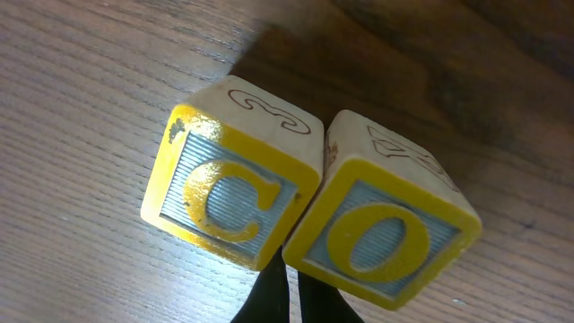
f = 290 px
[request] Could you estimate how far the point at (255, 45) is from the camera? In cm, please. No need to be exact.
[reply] 7
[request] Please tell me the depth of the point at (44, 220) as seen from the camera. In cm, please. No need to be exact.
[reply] 11
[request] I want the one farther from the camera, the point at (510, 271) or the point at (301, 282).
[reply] point at (510, 271)
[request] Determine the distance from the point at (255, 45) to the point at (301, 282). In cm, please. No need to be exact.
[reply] 6
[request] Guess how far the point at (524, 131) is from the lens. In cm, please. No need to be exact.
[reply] 7
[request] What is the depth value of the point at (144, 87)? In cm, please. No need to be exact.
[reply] 8
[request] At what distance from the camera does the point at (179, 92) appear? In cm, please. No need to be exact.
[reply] 8
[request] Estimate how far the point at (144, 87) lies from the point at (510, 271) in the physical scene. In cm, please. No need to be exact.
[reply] 12
